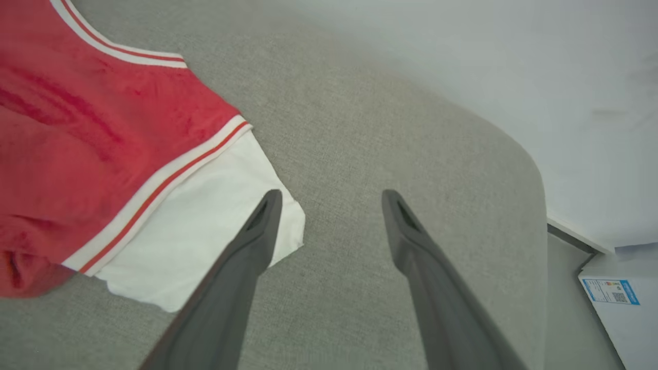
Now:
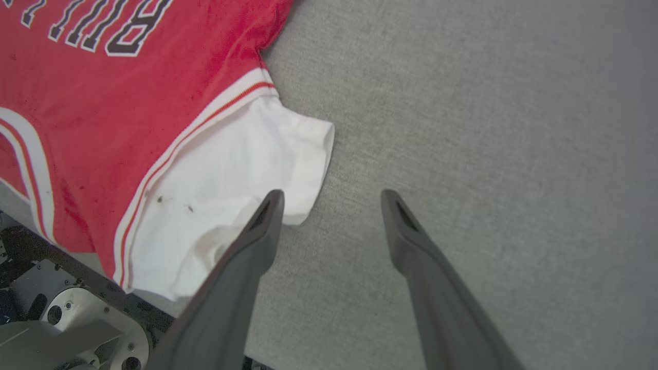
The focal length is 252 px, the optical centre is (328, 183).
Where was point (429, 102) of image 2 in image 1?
[268, 337]
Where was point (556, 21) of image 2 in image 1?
[383, 247]
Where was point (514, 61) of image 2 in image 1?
[344, 290]
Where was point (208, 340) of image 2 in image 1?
on the gripper
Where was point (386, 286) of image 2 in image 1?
out of view
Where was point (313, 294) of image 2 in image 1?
out of view
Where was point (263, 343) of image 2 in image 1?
out of view
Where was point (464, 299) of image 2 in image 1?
on the gripper
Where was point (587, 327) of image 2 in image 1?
out of view
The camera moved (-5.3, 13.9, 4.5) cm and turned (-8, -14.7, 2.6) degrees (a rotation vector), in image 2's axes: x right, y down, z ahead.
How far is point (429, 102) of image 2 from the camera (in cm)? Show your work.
Match in image 1: (268, 337)
Lens distortion: small
With the camera's turn undone = (268, 337) rotated by (8, 14.7, -2.6) degrees = (341, 290)
Disparity in y = 290 - 102 = 188 px
Pixels from centre = 290 - 183 = 107 px
Depth = (focal length * move down - pixels from centre * move ahead) / disparity = (252 * 13.9 - 107 * 4.5) / 188 = (3502.8 - 481.5) / 188 = 3021.3 / 188 = 16.1 cm
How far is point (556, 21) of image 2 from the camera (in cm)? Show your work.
Match in image 1: (383, 247)
Lens distortion: too large to triangulate
Depth by eye: about 17.0 cm
